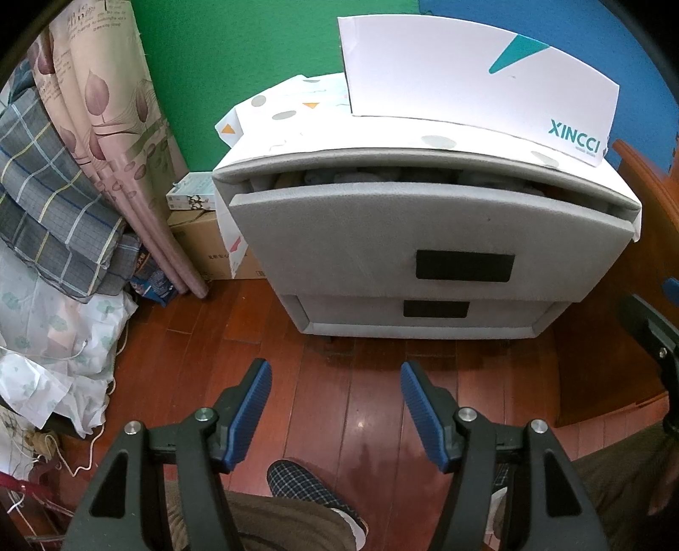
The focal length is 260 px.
In this picture, how far from the camera is the surface at [252, 108]?
The surface at [252, 108] is at a depth of 385 mm.

Determine whether the surface at [163, 270] is positioned at a distance of less than 290 mm from the camera. True or false?
false

what depth is the drawer seen at [432, 237] at
Looking through the camera, the drawer seen at [432, 237] is about 247 mm away.

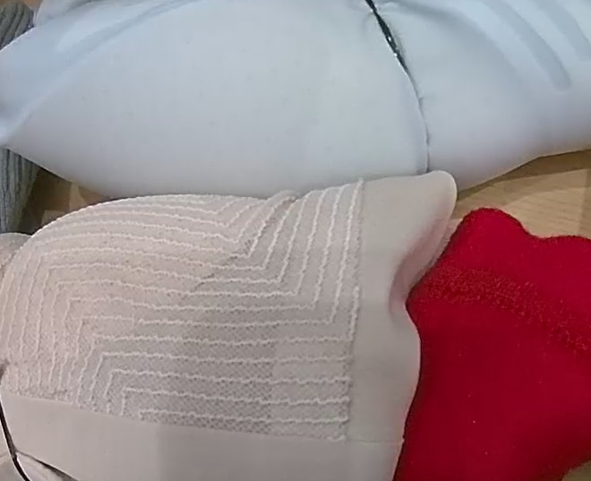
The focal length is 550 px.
In this picture, how far from the camera is the surface at [416, 476]?
The surface at [416, 476] is at a depth of 83 mm.

Determine whether the surface at [449, 453] is positioned at a distance of less than 100 mm from the camera. True or false?
true

what depth is the surface at [289, 443] at
Looking through the camera, the surface at [289, 443] is about 77 mm away.

